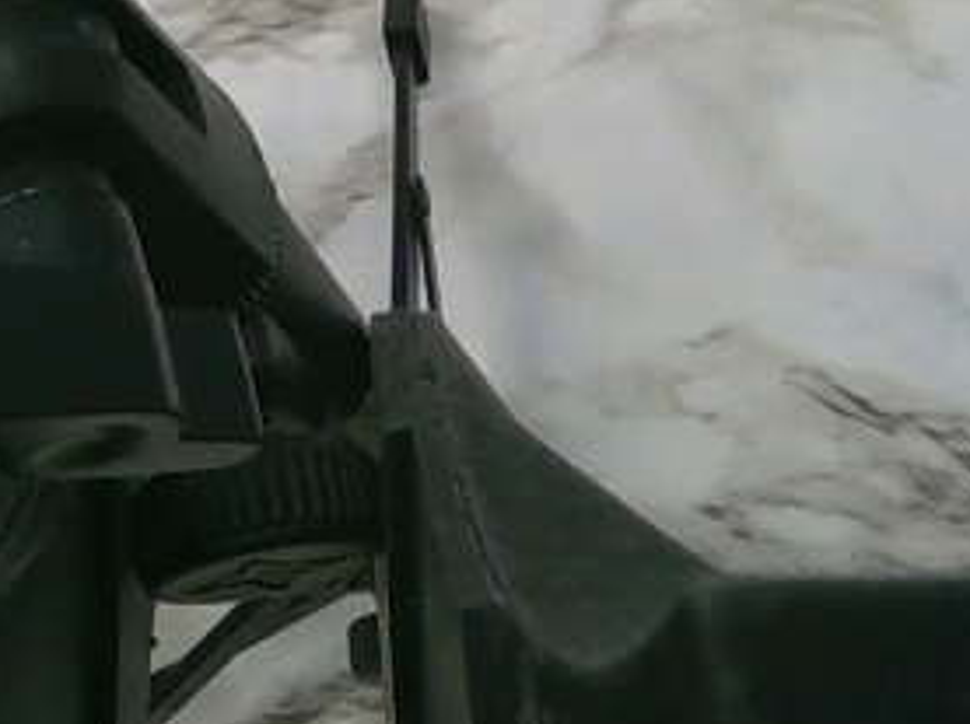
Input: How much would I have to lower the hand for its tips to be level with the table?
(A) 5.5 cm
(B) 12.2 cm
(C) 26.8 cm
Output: B
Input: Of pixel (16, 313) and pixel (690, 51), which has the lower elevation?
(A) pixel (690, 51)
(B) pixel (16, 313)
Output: A
